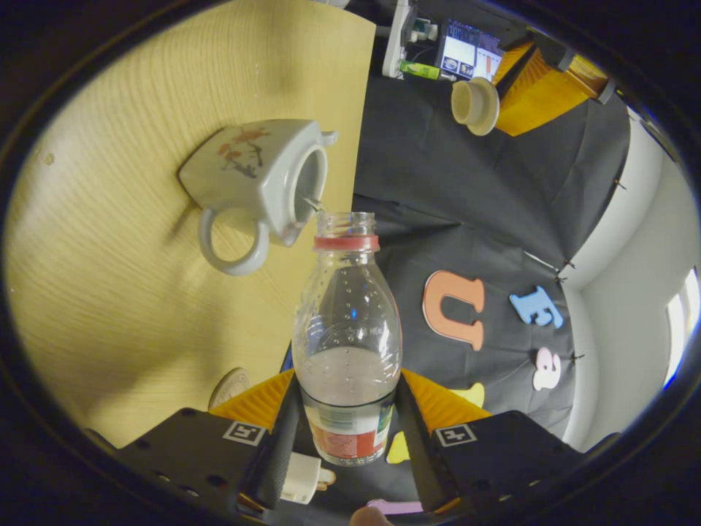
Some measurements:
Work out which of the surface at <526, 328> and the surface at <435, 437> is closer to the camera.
the surface at <435, 437>
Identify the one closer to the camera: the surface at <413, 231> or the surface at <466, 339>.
the surface at <466, 339>
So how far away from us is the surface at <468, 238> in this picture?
0.767 m
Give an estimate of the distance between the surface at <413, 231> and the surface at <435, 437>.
0.775 m
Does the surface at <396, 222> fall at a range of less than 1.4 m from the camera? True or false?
true
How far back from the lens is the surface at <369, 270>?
0.107 m
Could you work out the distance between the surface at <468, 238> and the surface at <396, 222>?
0.260 m
